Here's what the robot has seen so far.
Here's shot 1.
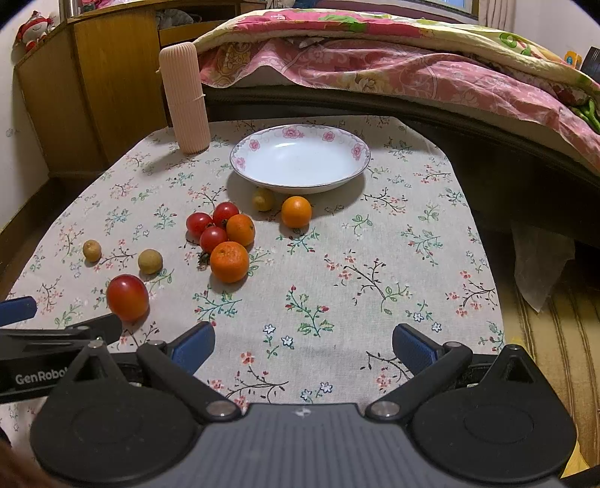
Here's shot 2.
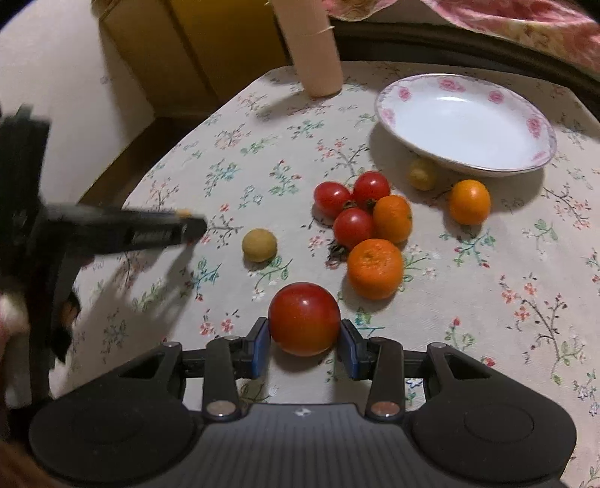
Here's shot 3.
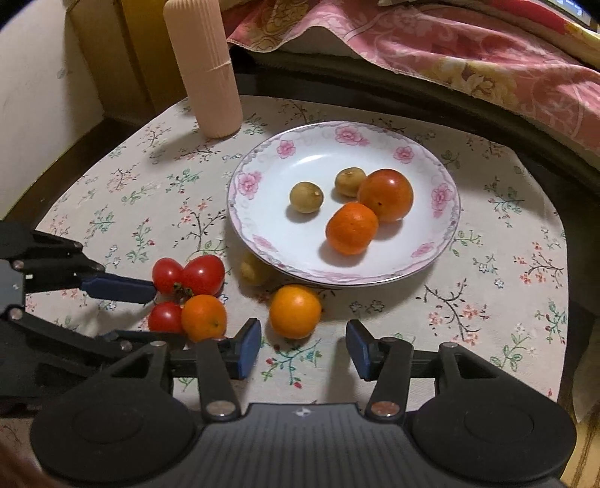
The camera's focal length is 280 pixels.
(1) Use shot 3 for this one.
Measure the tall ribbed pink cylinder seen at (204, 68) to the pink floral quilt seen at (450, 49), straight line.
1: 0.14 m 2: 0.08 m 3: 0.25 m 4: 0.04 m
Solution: 3
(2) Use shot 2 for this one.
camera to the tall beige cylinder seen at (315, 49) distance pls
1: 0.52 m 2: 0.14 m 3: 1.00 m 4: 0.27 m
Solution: 4
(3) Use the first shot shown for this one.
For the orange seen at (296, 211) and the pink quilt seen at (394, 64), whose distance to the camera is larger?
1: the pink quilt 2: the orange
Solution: 1
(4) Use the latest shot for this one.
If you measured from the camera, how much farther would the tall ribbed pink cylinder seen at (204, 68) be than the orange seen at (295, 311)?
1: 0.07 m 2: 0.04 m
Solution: 1
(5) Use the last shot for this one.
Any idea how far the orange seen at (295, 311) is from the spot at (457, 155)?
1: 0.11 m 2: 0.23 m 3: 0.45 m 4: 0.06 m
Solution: 2
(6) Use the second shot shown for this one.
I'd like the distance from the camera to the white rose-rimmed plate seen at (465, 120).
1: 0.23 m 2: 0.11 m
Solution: 1
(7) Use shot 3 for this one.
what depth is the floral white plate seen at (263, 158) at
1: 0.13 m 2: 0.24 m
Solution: 2
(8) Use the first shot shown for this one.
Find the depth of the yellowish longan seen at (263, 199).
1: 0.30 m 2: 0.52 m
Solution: 1
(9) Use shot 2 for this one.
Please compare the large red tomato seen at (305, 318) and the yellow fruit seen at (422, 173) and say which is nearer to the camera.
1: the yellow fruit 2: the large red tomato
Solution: 2
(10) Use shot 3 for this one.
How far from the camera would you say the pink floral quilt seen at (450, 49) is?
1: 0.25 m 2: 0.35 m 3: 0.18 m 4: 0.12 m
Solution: 3
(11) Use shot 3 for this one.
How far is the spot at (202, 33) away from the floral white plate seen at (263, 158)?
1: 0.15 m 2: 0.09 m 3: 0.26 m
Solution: 1
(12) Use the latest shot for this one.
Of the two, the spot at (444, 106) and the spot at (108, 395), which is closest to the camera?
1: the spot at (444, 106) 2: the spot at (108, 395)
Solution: 2
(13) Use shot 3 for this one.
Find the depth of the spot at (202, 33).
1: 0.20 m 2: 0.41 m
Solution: 1
